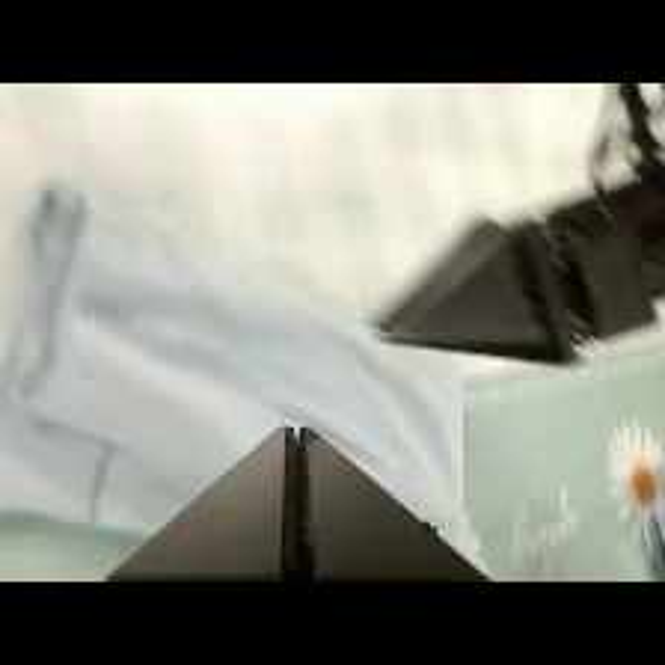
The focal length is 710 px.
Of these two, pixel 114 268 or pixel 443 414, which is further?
pixel 443 414

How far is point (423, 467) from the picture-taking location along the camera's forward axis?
0.552 meters

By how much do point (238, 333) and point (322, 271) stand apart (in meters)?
0.093

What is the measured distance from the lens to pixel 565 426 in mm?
666

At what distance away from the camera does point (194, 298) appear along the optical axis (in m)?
0.472

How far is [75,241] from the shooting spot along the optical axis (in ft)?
1.419

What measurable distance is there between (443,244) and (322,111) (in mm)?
156

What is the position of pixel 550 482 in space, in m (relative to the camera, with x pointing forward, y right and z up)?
(0.633, 0.214, -0.123)

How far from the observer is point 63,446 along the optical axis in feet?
1.322

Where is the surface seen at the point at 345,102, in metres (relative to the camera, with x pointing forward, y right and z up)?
(0.597, 0.030, 0.202)

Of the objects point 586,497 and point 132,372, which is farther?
point 586,497

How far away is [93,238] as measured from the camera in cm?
44.0

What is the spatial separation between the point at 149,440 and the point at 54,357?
74 millimetres

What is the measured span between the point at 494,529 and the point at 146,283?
0.339 metres

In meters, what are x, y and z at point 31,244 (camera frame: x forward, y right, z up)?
(0.417, -0.163, 0.058)

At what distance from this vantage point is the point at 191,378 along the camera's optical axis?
45.8 centimetres

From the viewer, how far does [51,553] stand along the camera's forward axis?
38.6 centimetres

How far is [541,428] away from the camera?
64.5cm

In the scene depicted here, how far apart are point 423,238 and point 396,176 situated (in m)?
0.058

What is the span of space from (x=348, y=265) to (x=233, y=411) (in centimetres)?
15.9

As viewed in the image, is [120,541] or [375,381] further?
[375,381]
